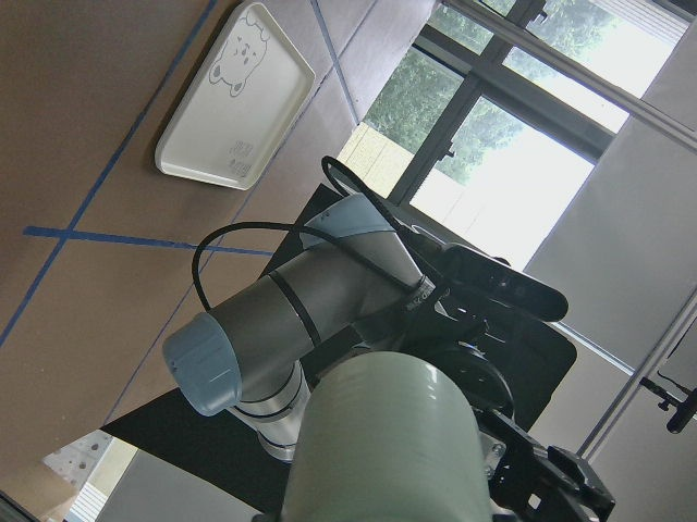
Question: Find which of the spot at pixel (x=437, y=406) and the spot at pixel (x=122, y=226) lies farther from the camera.
Answer: the spot at pixel (x=122, y=226)

Question: Let me check the distance from the spot at pixel (x=114, y=330) to the spot at pixel (x=460, y=435).
Answer: around 70.7 cm

Question: What distance separates the spot at pixel (x=402, y=493) from the spot at pixel (x=450, y=496)?
Answer: around 1.5 cm

Question: How far does the spot at pixel (x=460, y=435) lie from the point of view of this shot?
Answer: around 14.9 cm

Question: Estimate the distance that separates the spot at pixel (x=310, y=78) and the spot at pixel (x=437, y=406).
Answer: around 74.8 cm

Question: Which is nearer to us in this shot, the spot at pixel (x=402, y=493) or the spot at pixel (x=310, y=78)?
Answer: the spot at pixel (x=402, y=493)

